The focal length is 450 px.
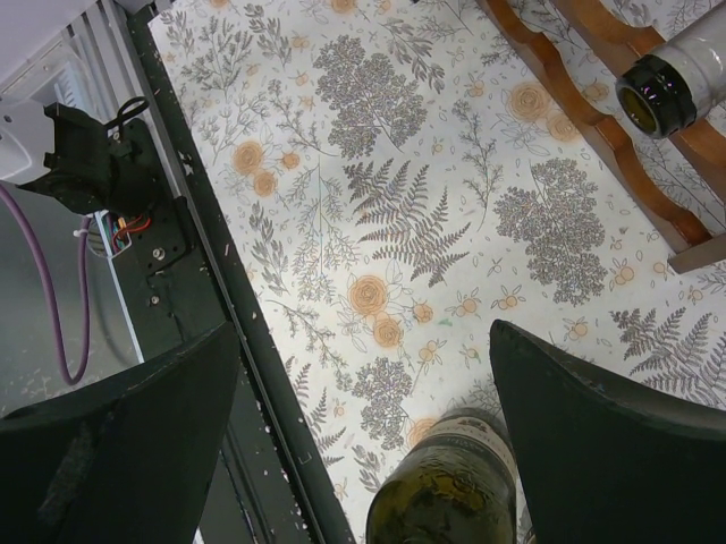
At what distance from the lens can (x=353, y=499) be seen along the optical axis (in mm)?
422

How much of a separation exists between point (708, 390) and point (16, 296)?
790 mm

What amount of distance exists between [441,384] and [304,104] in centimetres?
33.1

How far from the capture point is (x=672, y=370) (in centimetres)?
35.2

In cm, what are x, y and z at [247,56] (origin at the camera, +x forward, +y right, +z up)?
(52.3, -14.2, 26.2)

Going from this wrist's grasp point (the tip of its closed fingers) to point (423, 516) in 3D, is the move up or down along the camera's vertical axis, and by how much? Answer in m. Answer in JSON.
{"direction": "down", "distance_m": 0.088}

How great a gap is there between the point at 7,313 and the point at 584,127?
735 mm

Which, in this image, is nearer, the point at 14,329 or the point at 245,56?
the point at 245,56

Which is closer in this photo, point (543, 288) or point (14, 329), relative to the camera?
point (543, 288)

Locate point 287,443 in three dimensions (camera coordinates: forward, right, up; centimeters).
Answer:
(45.8, -8.3, -17.3)

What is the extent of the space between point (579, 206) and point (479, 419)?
204 mm

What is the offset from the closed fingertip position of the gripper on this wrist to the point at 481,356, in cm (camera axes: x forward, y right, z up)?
(25.0, 10.4, -5.2)

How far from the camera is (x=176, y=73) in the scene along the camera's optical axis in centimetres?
55.7

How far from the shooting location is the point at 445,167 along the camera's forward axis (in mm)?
431

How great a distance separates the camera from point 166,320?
511 mm

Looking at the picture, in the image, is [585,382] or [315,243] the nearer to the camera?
[585,382]

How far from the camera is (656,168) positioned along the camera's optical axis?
1.222 ft

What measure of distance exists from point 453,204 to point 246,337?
0.26 metres

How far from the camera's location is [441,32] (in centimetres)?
44.8

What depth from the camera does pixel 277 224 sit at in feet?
1.58

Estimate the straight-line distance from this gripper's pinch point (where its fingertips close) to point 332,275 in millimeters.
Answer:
308

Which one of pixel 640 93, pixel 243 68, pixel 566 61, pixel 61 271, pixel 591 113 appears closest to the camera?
pixel 640 93

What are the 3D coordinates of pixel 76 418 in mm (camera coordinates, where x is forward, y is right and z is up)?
(71, -47, -23)

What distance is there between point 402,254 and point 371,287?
0.145 ft

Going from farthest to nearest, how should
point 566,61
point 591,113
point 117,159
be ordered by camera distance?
point 117,159 > point 566,61 > point 591,113

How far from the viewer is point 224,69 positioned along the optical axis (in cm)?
53.2

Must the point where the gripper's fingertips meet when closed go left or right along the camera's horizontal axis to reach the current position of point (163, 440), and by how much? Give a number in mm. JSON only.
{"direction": "left", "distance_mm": 42}
